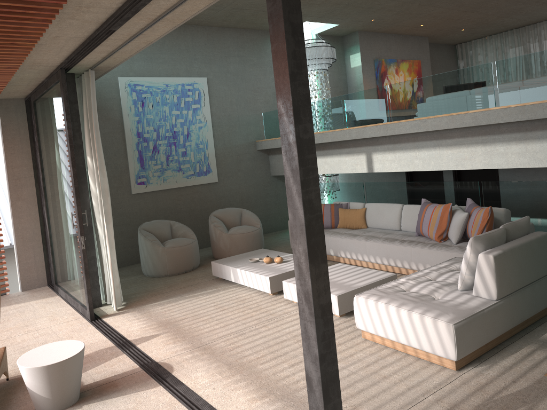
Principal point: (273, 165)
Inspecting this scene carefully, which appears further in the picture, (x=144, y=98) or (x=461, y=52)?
(x=461, y=52)

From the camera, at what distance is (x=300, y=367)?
375 centimetres

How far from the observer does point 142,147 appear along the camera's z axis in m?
8.40

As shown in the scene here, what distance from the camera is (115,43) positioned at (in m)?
4.66

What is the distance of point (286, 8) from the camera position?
2278 mm

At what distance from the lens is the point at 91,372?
4.10 m

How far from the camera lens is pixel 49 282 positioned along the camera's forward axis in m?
7.46

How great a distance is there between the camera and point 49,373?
3.41 meters

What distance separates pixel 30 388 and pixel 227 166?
6.26m

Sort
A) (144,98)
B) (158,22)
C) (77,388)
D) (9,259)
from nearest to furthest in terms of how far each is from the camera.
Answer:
(77,388)
(158,22)
(144,98)
(9,259)

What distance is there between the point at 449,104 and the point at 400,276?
2.40 metres

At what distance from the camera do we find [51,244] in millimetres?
6948

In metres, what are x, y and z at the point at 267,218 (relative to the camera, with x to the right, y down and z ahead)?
(-0.12, 1.11, 9.97)

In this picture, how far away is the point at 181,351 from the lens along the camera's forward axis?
4317 mm

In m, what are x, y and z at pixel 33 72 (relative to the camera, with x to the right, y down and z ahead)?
(-2.83, -1.10, 5.57)

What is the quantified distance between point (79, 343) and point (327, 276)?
8.01 feet

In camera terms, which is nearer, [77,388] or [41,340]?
[77,388]

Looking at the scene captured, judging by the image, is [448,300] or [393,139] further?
[393,139]

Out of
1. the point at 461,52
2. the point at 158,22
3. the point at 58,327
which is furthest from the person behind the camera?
the point at 461,52

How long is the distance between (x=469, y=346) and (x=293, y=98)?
2.41m

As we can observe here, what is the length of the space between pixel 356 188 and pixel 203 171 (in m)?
2.91

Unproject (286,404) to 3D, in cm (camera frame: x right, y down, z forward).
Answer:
(9, 164, 323)

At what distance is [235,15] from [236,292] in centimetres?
522
